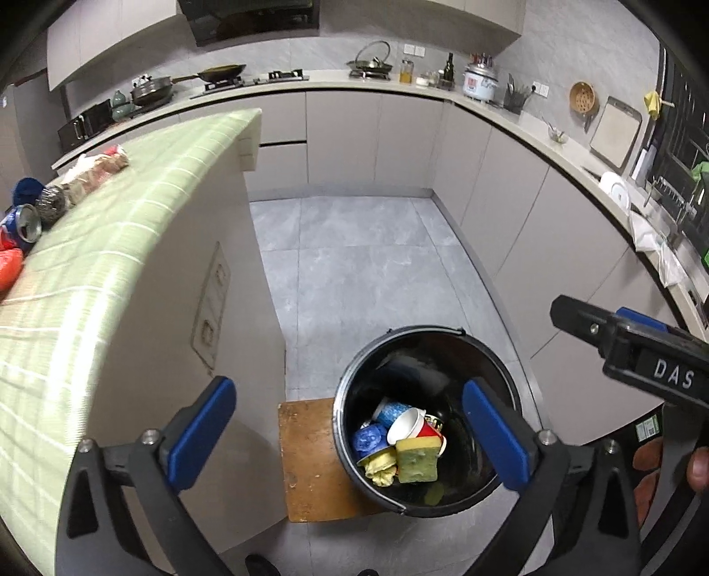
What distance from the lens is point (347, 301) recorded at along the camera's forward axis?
4.022 feet

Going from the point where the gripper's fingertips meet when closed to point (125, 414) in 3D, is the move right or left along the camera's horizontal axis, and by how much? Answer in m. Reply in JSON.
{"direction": "left", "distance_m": 0.143}

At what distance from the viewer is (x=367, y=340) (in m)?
1.11

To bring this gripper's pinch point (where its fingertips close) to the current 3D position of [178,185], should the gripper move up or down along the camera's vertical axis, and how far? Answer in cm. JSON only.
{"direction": "up", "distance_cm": 15.0}

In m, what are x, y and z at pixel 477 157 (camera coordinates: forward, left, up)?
(1.133, -0.679, 0.751)

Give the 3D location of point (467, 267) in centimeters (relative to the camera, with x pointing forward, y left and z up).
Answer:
(140.9, -68.0, 19.8)

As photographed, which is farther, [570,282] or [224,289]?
[570,282]

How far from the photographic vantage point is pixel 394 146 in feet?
4.88

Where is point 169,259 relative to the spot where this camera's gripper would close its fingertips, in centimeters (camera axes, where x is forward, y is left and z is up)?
(7.4, 15.9, 7.3)

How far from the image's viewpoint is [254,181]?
158.9cm

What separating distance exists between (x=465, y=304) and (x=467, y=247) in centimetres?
38.9

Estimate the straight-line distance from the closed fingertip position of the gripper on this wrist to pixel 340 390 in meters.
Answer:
0.18

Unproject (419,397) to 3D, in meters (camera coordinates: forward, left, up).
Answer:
(0.460, -0.133, -0.173)

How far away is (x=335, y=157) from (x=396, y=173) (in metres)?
0.43

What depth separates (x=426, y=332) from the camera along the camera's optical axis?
0.34 meters

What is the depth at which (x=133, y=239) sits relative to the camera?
155 mm

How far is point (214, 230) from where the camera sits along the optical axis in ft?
1.17

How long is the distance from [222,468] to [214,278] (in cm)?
27.7

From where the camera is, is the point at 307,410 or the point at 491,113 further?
the point at 491,113

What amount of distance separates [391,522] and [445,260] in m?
1.29

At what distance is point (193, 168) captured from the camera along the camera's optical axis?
0.24m

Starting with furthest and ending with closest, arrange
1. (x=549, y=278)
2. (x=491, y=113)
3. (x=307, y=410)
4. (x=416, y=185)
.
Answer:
1. (x=416, y=185)
2. (x=491, y=113)
3. (x=549, y=278)
4. (x=307, y=410)

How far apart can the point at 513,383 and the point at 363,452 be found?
260mm

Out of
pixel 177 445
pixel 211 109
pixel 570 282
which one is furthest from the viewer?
pixel 211 109

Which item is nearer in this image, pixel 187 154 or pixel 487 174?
pixel 187 154

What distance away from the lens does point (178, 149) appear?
266mm

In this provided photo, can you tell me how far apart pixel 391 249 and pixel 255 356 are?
1.07 meters
